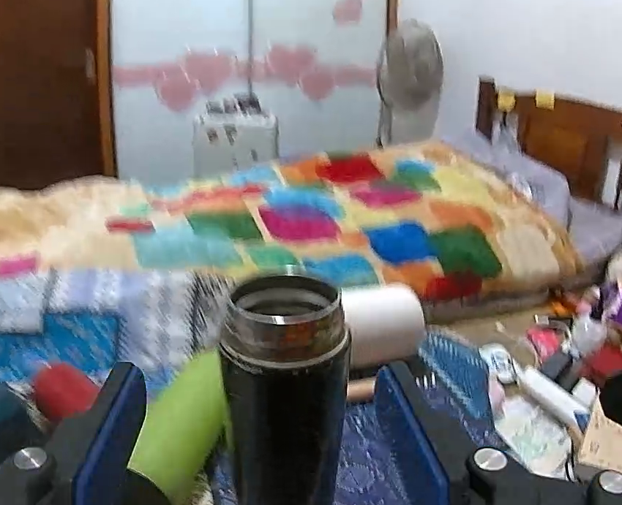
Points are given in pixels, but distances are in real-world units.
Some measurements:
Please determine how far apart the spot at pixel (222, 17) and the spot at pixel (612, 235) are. 1.90 m
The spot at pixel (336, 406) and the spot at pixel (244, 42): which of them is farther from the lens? the spot at pixel (244, 42)
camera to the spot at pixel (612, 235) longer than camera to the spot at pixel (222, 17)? nope
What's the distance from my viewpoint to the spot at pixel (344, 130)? 2.38 m
